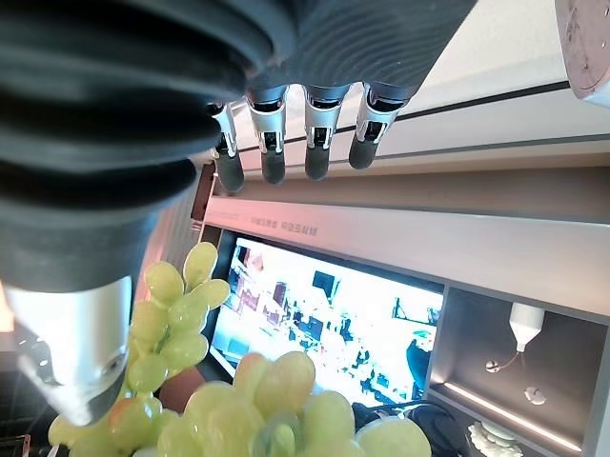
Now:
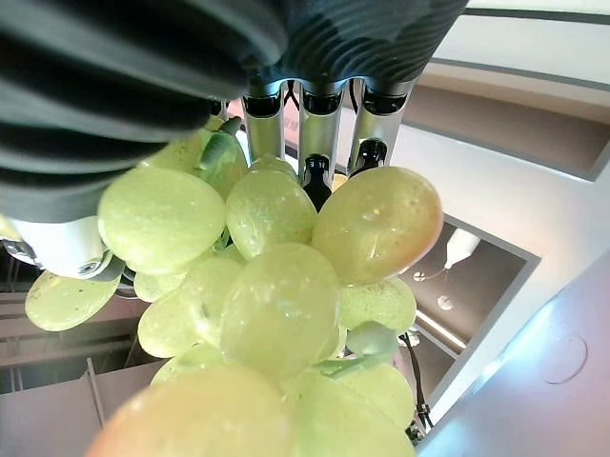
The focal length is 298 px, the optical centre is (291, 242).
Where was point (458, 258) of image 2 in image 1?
[529, 337]
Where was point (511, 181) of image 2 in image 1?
[549, 244]
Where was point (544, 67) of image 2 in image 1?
[533, 136]
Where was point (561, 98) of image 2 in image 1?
[563, 157]
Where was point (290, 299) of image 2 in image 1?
out of view
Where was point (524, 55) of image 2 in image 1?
[509, 132]
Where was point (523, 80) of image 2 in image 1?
[518, 151]
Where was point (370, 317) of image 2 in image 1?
out of view
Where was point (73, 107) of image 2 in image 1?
on the gripper
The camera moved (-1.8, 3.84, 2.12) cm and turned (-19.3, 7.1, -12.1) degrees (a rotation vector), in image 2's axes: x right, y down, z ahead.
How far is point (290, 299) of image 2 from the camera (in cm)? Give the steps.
Match in image 1: out of view, so can't triangulate
Estimated depth ≈ 6.7 cm
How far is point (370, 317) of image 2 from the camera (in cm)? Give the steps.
Match in image 1: out of view, so can't triangulate
Estimated depth ≈ 8.9 cm
